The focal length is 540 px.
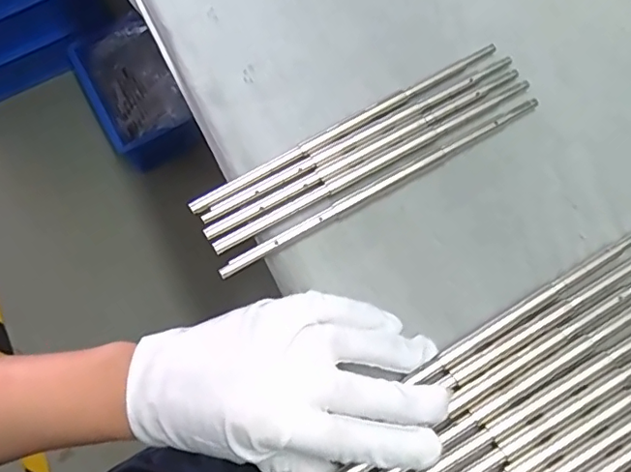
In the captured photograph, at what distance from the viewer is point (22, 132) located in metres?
1.230

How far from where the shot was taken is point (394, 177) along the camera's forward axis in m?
0.313

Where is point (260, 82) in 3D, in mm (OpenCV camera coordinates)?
(-35, -98, 343)

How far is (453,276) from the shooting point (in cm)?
29.9

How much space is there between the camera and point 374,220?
30.8 cm

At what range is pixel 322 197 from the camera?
310mm

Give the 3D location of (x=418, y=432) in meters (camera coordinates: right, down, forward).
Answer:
(0.048, 0.092, 0.250)

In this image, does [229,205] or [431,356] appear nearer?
[431,356]

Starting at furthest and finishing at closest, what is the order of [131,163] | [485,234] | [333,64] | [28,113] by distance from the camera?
[28,113], [131,163], [333,64], [485,234]

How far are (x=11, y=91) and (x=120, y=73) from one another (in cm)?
32.7

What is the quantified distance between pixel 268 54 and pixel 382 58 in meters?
0.074

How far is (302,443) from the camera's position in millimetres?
242

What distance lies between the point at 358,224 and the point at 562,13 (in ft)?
0.669

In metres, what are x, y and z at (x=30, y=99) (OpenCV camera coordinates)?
(-0.657, -0.316, 1.239)

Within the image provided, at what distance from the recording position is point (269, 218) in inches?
12.02

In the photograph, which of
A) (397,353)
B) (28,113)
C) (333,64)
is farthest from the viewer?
(28,113)

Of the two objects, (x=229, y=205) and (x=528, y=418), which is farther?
(x=229, y=205)

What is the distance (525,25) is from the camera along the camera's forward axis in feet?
1.155

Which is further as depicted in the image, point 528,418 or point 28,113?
point 28,113

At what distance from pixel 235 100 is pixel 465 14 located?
0.531 ft

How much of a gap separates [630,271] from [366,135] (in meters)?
0.163

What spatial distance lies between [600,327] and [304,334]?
15.4cm

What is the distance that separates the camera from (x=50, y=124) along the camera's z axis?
1235 millimetres
